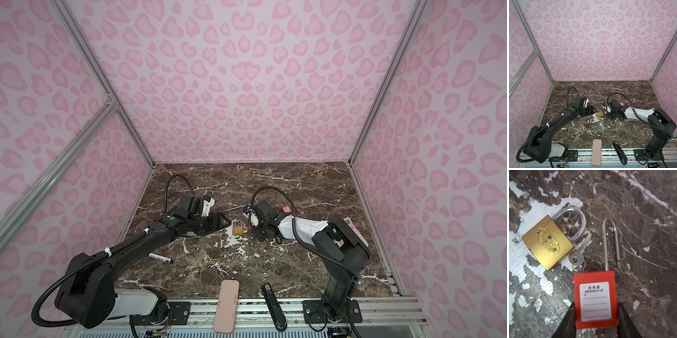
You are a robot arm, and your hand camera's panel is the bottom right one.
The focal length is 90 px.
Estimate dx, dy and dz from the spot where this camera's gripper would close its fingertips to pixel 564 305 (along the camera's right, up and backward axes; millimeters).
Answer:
(-37, -9, -22)

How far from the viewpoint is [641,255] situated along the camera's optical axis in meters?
0.122

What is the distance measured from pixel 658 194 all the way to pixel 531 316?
223mm

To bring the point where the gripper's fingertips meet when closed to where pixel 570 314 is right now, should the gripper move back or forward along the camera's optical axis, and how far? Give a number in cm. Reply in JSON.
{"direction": "back", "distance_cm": 2.0}

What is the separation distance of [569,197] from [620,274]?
0.118 m

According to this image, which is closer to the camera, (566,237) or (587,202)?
(566,237)

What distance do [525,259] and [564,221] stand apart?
0.066 metres

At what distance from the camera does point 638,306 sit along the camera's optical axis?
117mm

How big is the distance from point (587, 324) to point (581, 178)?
16.2cm

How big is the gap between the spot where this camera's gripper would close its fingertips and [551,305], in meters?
0.057

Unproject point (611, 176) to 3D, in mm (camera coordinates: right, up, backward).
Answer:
(26, 101, -131)

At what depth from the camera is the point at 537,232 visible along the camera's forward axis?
10.7cm

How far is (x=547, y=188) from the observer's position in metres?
0.128

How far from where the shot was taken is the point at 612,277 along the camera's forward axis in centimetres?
8.7

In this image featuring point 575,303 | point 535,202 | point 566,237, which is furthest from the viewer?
point 535,202

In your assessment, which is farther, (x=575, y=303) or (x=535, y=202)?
(x=535, y=202)

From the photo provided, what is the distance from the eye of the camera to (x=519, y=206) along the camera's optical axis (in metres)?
0.126

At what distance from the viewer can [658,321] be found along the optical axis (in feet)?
0.380

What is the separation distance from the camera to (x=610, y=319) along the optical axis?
0.247 feet

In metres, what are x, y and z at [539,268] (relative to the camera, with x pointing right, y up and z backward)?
(-0.066, -0.017, -0.120)

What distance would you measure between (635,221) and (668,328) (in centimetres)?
13.5

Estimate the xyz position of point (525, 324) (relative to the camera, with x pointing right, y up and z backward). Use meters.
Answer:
(-0.081, -0.079, -0.114)

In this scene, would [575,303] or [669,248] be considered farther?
[669,248]

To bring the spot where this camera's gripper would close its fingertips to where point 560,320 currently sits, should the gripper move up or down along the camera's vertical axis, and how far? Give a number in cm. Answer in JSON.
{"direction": "down", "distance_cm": 2.5}

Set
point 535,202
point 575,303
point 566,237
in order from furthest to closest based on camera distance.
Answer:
point 535,202 → point 566,237 → point 575,303

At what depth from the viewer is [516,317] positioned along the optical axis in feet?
0.378

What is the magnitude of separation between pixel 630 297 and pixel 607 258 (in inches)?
2.16
